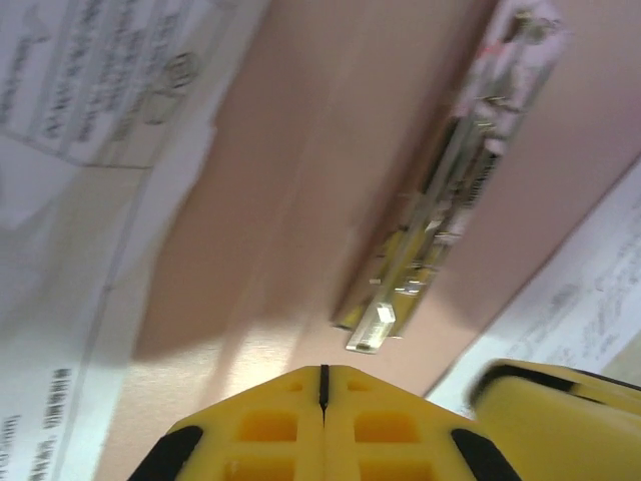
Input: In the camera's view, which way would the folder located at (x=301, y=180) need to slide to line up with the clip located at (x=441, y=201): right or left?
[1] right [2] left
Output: 1
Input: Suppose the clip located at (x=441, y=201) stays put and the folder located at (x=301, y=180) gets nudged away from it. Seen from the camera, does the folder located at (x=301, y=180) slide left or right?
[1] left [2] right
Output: 1
